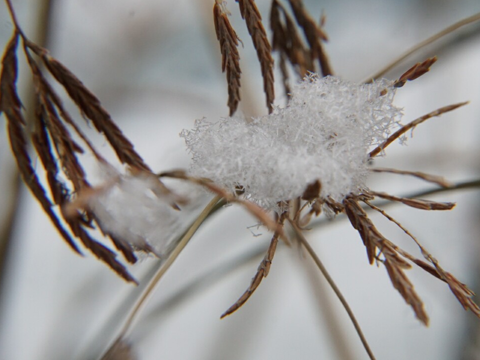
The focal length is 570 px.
Give me the longest visible dimension of the dry plant blade seen at (19, 133).
Answer: ~19 millimetres
Depth estimate for the thin stalk seen at (167, 266), please.
Answer: ~62 millimetres
